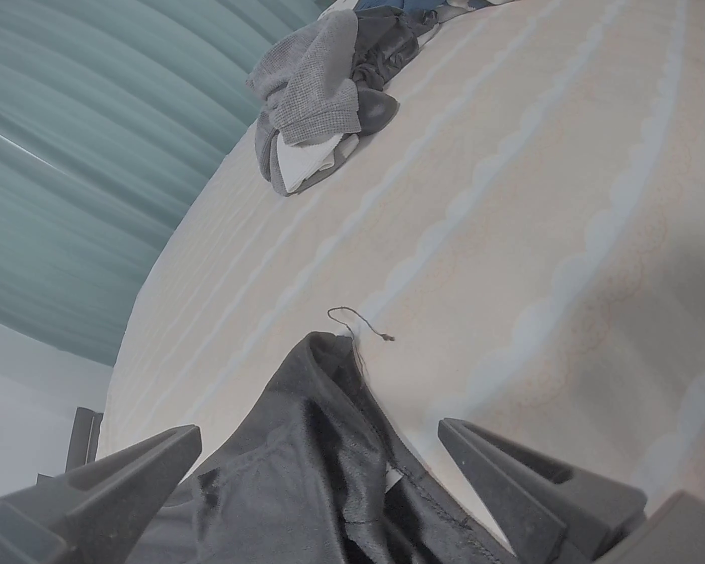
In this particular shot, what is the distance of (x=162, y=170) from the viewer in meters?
1.148

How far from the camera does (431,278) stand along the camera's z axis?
0.147 m

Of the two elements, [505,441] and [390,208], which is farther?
[390,208]

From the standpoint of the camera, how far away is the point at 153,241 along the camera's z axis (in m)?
1.343

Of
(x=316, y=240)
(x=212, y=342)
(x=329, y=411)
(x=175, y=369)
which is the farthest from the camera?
(x=175, y=369)

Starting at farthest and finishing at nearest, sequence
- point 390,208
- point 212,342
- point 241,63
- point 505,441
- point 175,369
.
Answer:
1. point 241,63
2. point 175,369
3. point 212,342
4. point 390,208
5. point 505,441

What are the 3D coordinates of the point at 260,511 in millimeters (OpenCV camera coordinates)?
(-50, 136, 115)

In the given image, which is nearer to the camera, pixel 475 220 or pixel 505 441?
pixel 505 441

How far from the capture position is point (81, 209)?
1011 mm

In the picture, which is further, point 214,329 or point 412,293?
point 214,329

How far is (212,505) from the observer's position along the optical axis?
13.7 cm

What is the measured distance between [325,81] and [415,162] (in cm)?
12.5

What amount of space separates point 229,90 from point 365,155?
134.0cm

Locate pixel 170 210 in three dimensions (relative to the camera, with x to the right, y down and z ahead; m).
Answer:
(-1.056, -0.441, 1.293)

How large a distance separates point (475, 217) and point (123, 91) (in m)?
1.640

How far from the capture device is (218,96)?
1066 mm

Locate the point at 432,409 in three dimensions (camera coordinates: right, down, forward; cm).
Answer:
(3.9, 6.0, 11.6)

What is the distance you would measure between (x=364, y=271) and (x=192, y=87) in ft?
4.879

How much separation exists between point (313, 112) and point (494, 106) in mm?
156

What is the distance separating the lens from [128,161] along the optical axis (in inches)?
40.50

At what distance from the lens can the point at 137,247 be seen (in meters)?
1.314

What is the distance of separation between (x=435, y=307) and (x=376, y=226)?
8.1 cm

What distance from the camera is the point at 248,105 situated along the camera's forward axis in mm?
1156
